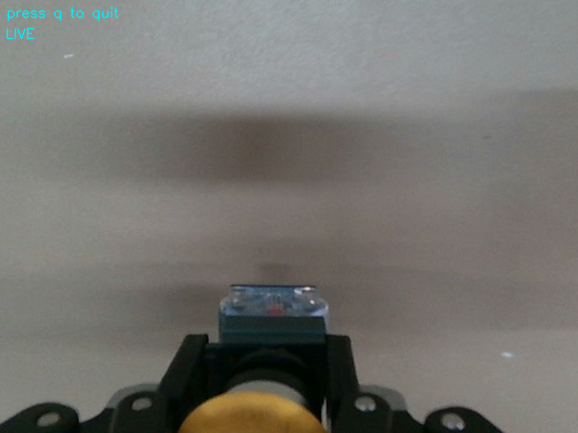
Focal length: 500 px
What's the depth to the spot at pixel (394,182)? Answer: The camera is 21.4 centimetres from the spot at pixel (394,182).
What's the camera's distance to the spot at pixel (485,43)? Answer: It's 19.9 centimetres away.
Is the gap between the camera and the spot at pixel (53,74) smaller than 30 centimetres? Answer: yes
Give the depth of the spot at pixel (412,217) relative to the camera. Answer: Roughly 21.8 centimetres from the viewpoint.
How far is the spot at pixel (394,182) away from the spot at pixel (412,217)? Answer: Around 1.8 centimetres.
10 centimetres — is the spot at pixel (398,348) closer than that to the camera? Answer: no
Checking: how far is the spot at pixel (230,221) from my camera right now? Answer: It's roughly 21.8 centimetres from the lens.
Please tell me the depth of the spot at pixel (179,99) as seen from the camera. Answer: That's 20.4 centimetres.
